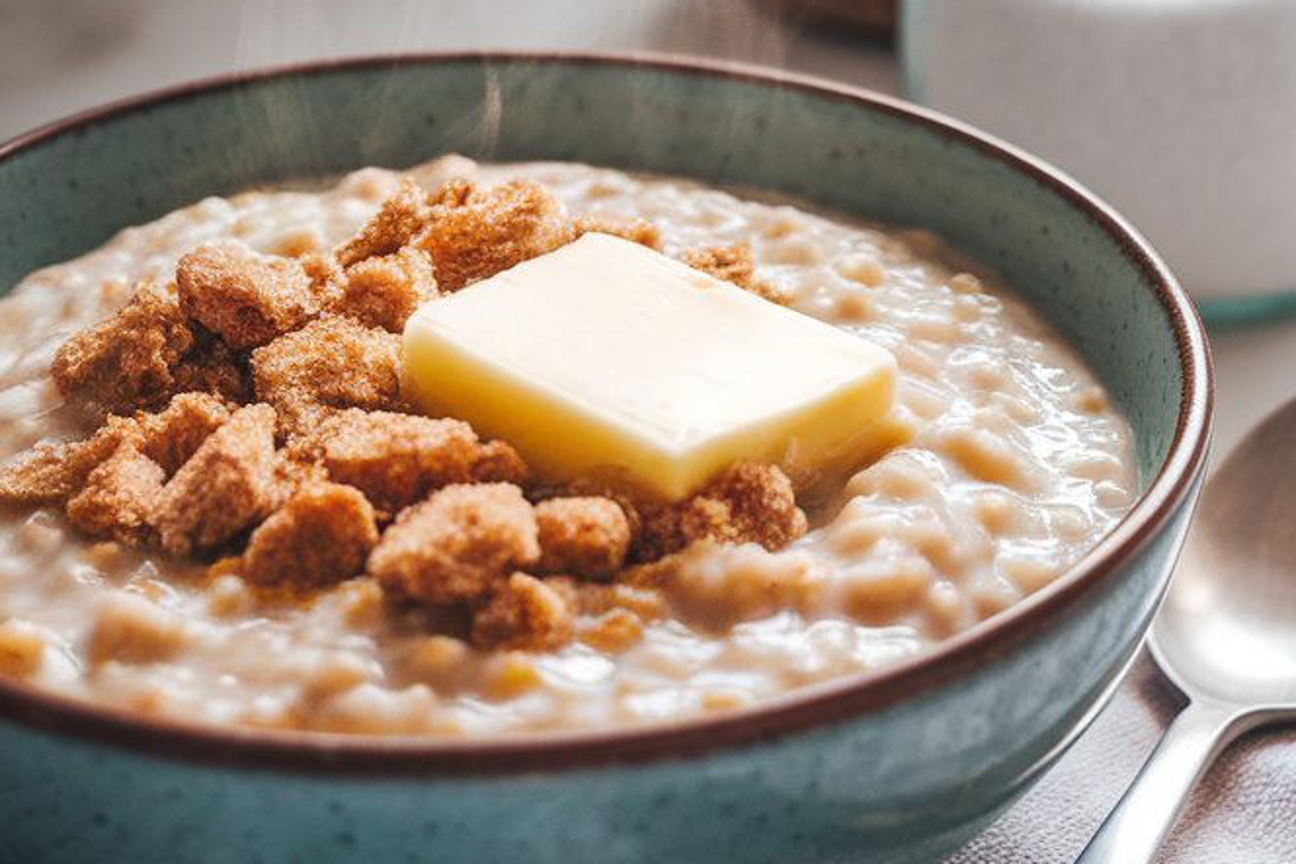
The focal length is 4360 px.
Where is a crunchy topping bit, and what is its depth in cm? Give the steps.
Pixel: (410, 457)
Edge pixels: (317, 449), (524, 465)
Size in the image = √((524 − 317)² + (465 − 449)²) = 208 px
Actual size ≈ 2.4 cm
Depth = focal length × actual size ÷ size in the image = 4360 × 2.4 ÷ 208 = 50.3 cm
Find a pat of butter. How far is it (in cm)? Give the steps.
Pixel: (641, 367)
Edge pixels: (405, 336), (892, 402)
Size in the image = √((892 − 405)² + (402 − 336)²) = 491 px
Actual size ≈ 5.8 cm
Depth = focal length × actual size ÷ size in the image = 4360 × 5.8 ÷ 491 = 51.5 cm
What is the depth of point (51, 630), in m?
0.49
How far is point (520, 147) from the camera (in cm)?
61.9
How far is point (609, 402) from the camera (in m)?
0.51
